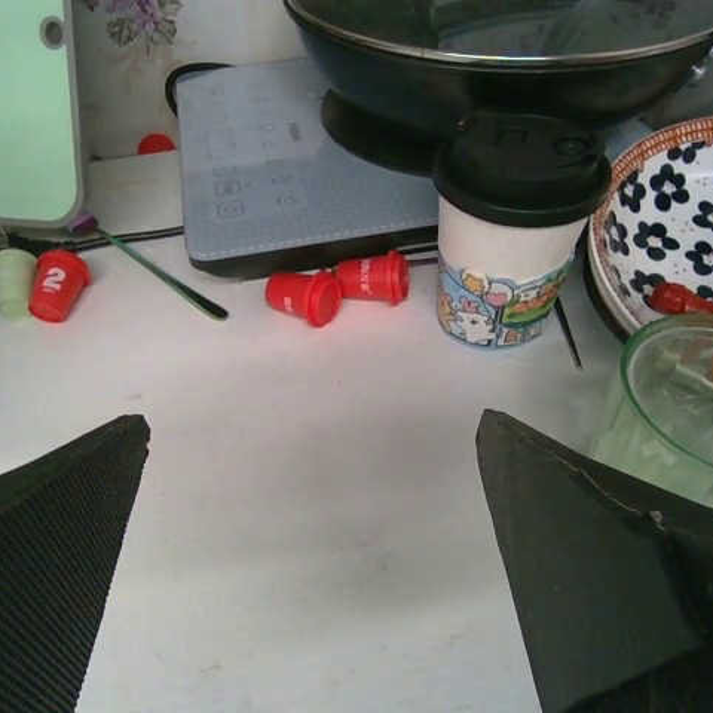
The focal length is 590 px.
If the green capsule near (x=11, y=280) tows the induction cooker behind it, which way is the pair heading in the image, right or left? left
Which direction, right or left, would you tug the lidded paper cup to get it nearer the middle of the image? left
Would it be false to say the lidded paper cup is to the left of the green capsule near (x=11, y=280) from the camera's view? yes
